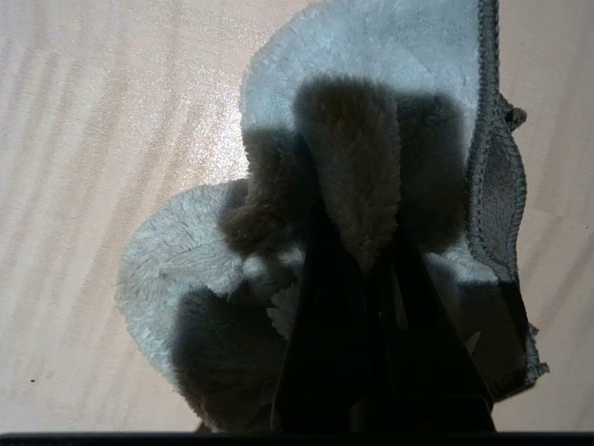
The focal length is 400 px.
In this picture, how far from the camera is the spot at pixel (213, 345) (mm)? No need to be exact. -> 134 millimeters
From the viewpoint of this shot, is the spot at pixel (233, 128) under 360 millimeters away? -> Yep
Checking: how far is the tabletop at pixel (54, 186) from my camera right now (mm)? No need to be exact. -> 160 millimeters
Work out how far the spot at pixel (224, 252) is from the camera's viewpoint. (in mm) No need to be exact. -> 137 millimeters
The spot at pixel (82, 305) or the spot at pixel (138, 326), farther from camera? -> The spot at pixel (82, 305)
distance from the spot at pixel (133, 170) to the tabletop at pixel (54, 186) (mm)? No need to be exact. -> 31 millimeters
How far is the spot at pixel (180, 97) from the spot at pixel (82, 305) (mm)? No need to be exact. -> 93 millimeters
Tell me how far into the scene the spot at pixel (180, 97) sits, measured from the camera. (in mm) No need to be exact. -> 154 millimeters
